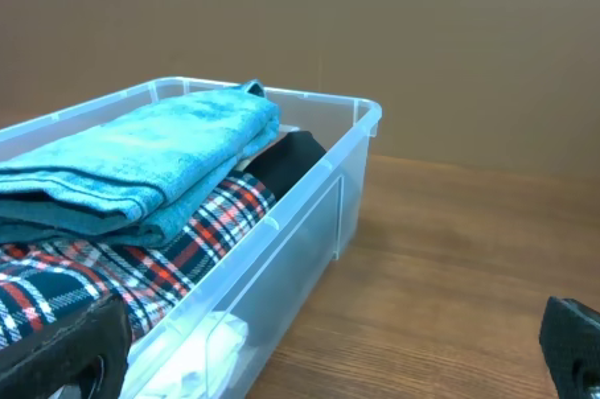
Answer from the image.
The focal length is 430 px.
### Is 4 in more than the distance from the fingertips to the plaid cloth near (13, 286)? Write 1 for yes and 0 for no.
0

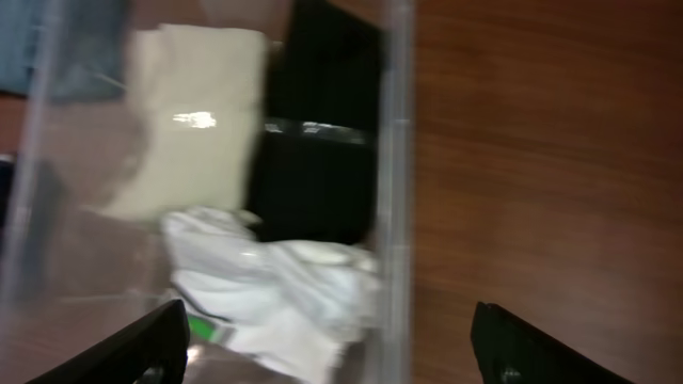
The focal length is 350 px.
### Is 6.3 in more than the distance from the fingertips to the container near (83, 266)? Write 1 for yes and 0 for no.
0

